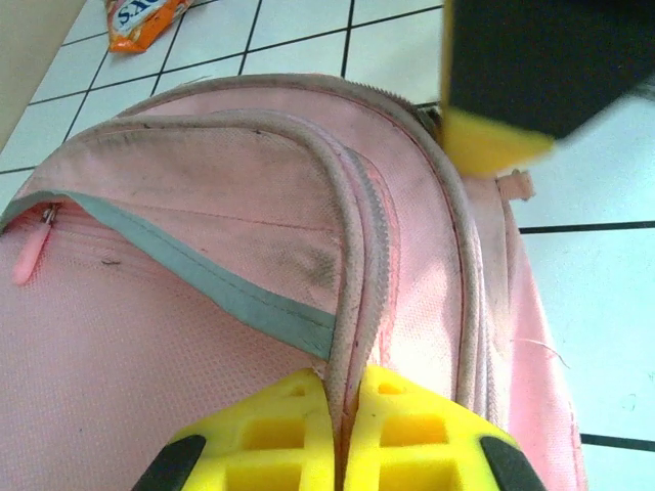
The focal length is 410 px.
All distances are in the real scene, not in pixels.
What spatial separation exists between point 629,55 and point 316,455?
113mm

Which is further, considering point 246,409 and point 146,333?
point 146,333

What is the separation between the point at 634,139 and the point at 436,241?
173 millimetres

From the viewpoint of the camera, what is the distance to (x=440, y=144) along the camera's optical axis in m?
0.137

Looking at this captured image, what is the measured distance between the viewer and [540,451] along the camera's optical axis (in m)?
0.161

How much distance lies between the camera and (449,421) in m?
0.069

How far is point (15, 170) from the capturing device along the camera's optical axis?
0.420 meters

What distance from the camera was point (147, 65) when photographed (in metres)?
0.423

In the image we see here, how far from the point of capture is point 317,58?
0.334 m

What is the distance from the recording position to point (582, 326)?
18.7 centimetres

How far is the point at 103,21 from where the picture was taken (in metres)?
0.506

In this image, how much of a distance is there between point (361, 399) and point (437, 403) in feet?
0.047

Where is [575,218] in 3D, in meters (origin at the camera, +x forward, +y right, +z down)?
(0.209, 0.130, -0.015)

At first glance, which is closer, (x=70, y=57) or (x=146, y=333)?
(x=146, y=333)

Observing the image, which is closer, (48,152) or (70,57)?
(48,152)

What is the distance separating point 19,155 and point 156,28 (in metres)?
0.201

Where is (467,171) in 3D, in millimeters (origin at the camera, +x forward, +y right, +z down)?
(151, 53, -29)
